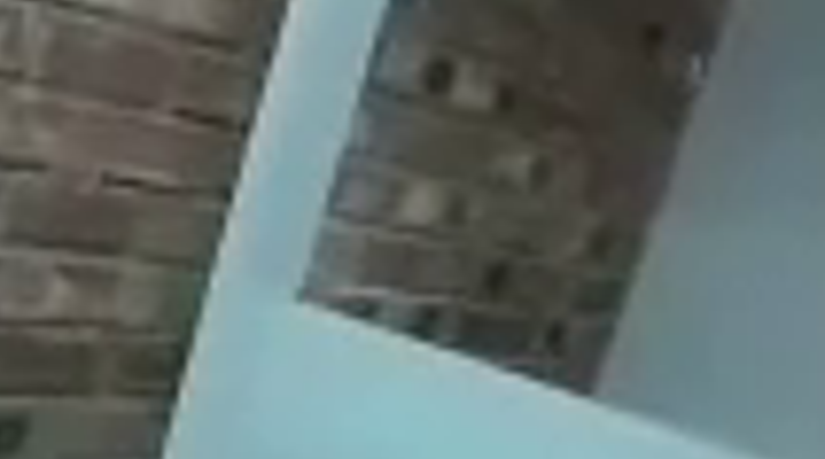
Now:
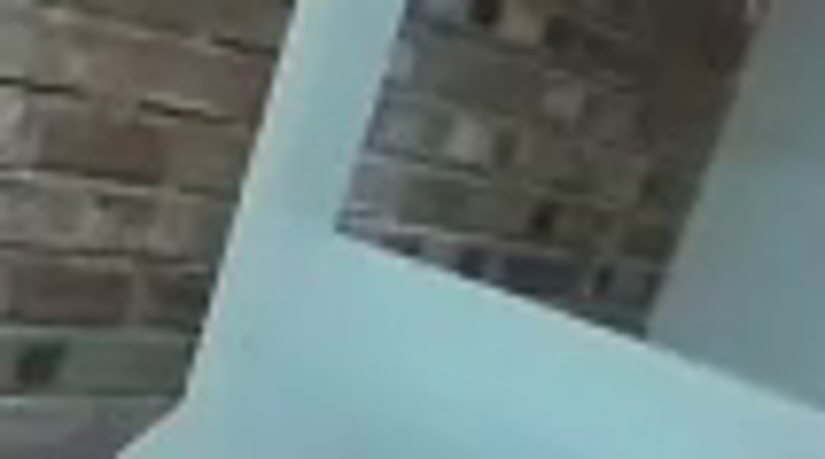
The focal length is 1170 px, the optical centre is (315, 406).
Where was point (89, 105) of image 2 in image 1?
[54, 178]
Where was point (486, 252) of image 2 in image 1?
[440, 313]
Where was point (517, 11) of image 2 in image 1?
[467, 78]
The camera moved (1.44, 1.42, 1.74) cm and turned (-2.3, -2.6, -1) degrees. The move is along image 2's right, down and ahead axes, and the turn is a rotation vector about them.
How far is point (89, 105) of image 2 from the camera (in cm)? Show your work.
Same point in image 1: (54, 178)
Lens distortion: too large to triangulate
Estimated depth ~ 84.5 cm
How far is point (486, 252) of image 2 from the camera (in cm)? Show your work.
Same point in image 1: (440, 313)
Lens distortion: small
With the camera's turn undone = (440, 313) rotated by (2.3, 2.6, 1) degrees = (497, 268)
Disparity in y = 268 - 252 = 16 px
Pixels from centre = 268 - 406 = -138 px
Depth = (focal length * move down - pixels from centre * move ahead) / disparity = (1170 * 1.42 - (-138) * 1.74) / 16 = (1661.4 - (-240.12)) / 16 = 1901.52 / 16 = 118.8 cm
